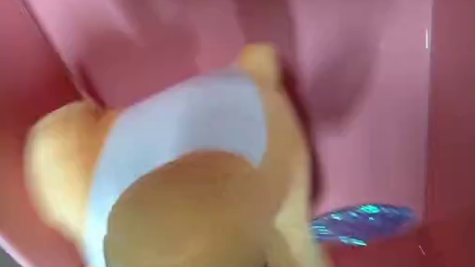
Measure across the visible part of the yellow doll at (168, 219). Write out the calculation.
True size: about 10.3 cm
Edges: (79, 249), (311, 174)
Size in the image = sqrt((311 - 79)^2 + (249 - 174)^2) = 244 px
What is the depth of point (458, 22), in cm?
19.0
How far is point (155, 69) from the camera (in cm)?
22.8
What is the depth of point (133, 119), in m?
0.159
